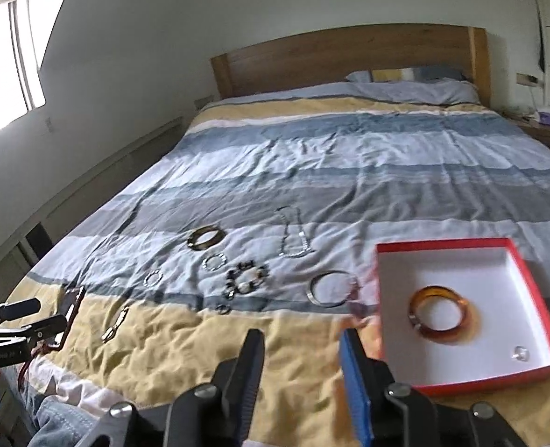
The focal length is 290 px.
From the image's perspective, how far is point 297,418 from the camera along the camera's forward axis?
0.759 ft

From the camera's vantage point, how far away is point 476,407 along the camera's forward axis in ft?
0.17

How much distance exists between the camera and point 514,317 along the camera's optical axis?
246mm

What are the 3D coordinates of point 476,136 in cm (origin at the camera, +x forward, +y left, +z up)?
(77.2, -67.1, 32.5)

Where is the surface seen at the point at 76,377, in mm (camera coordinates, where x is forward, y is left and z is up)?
(331, 331, -230)

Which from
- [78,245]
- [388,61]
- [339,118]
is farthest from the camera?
[388,61]

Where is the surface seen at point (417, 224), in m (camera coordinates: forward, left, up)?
(0.442, -0.238, 0.003)

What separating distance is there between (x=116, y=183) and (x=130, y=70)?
0.84 meters

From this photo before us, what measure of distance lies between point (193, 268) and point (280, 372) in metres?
0.27

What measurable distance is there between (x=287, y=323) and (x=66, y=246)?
0.82 meters

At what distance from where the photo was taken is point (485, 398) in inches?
7.21

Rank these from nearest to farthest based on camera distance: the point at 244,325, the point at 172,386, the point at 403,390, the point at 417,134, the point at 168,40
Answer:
the point at 403,390, the point at 172,386, the point at 244,325, the point at 417,134, the point at 168,40

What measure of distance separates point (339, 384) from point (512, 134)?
3.556ft

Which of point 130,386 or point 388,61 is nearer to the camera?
point 130,386

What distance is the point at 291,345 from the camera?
0.31 meters

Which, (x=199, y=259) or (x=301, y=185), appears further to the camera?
(x=301, y=185)

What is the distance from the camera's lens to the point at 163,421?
6.3 centimetres

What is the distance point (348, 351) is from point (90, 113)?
1.93m

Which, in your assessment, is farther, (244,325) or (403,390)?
(244,325)

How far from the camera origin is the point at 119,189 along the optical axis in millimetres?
1700

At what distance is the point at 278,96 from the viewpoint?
157.1 centimetres

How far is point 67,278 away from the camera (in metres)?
0.59

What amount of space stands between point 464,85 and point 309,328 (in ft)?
5.36
